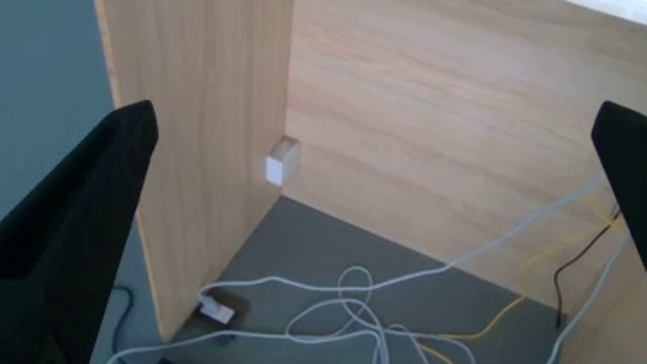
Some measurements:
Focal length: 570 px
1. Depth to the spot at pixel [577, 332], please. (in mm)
1236 mm
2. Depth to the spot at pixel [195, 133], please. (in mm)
921 mm
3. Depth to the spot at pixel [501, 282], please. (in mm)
1412 mm
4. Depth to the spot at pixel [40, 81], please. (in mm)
1773 mm
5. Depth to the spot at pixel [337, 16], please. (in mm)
1087 mm
